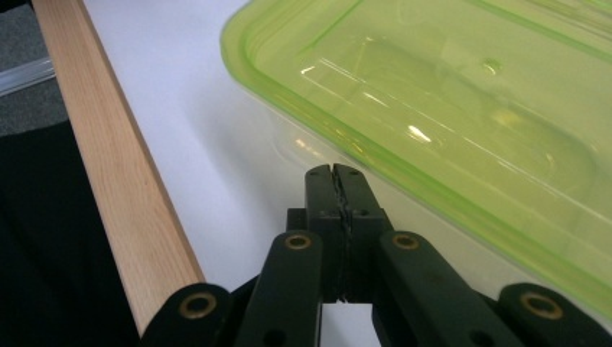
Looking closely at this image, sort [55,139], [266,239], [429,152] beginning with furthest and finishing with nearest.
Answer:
[55,139], [429,152], [266,239]

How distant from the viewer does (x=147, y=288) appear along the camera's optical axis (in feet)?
0.409

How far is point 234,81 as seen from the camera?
15.4cm

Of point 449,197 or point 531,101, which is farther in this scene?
point 531,101

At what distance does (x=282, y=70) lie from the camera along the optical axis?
164 mm

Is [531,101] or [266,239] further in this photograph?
[531,101]

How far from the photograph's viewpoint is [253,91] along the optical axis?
0.479ft

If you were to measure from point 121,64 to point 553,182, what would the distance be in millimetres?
217

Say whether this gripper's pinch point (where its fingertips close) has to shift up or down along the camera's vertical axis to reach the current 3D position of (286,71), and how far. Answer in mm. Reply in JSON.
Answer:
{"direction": "up", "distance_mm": 60}

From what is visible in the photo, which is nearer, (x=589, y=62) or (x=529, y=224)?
(x=529, y=224)

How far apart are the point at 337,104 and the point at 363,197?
0.085 m

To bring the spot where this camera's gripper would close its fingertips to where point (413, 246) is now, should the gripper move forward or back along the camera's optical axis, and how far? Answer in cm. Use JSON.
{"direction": "back", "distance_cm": 4.5}

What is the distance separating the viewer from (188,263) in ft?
0.413

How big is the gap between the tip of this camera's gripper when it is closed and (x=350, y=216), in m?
0.036

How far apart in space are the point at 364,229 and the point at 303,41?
0.132m

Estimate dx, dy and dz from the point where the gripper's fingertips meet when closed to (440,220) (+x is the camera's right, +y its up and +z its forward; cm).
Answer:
(4.3, -1.2, 0.8)

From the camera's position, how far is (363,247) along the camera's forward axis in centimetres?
7.5

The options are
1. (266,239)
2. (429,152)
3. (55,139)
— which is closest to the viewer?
(266,239)

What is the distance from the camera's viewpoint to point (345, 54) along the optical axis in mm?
172

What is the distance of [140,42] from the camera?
0.170 m

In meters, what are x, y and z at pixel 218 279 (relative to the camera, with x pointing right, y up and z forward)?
(-0.032, -0.039, 0.116)

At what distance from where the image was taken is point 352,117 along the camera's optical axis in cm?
15.5

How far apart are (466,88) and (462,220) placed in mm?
84

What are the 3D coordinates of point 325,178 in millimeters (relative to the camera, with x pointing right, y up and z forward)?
(6, -2, 96)

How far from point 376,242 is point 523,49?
0.171 metres

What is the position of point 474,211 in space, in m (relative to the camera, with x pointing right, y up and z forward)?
(0.068, -0.015, 0.125)

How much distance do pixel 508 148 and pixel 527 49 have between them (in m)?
0.068
